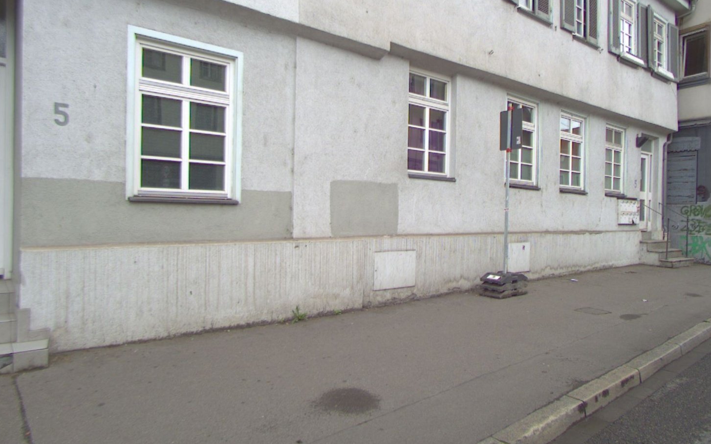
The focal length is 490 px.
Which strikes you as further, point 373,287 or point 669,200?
point 669,200

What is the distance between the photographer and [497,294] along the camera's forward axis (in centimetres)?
757

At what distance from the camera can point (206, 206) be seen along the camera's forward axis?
5.41 meters

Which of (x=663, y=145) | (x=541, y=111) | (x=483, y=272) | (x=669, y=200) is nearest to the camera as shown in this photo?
(x=483, y=272)

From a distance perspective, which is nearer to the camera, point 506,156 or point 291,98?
point 291,98

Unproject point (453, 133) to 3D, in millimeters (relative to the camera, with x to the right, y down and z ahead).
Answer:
(1636, -1418, 7976)

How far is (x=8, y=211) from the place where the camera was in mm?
4925

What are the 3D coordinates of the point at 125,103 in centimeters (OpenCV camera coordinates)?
(-229, -114, 490)

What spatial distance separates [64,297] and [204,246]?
134 cm

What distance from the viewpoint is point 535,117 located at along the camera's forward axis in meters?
9.57

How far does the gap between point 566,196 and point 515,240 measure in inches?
88.6

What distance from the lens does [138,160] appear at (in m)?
5.06

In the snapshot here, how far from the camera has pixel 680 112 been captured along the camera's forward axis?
13646 millimetres

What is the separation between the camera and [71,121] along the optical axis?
4631mm

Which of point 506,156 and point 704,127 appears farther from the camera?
point 704,127

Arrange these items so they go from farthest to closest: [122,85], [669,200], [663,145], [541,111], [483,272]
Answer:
[669,200]
[663,145]
[541,111]
[483,272]
[122,85]

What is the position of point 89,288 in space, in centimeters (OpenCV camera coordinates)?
(-247, 60, 459)

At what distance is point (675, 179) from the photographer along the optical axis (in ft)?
46.2

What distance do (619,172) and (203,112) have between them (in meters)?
10.6

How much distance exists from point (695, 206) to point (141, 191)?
14591 mm

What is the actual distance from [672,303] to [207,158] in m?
6.94

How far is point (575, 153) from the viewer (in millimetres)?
10561

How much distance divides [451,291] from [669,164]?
1049 cm
